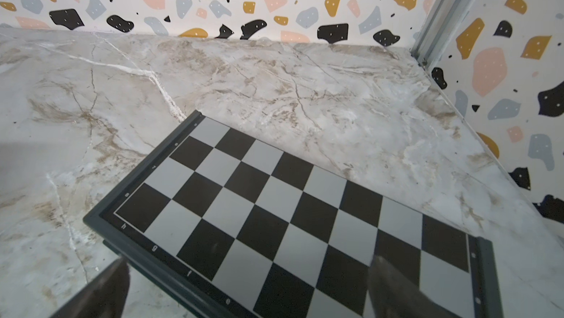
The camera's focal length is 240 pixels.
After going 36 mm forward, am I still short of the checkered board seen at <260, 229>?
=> Yes
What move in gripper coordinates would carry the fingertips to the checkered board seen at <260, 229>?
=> Right 6 mm, down 39 mm, forward 57 mm
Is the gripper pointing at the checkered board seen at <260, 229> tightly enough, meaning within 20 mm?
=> No
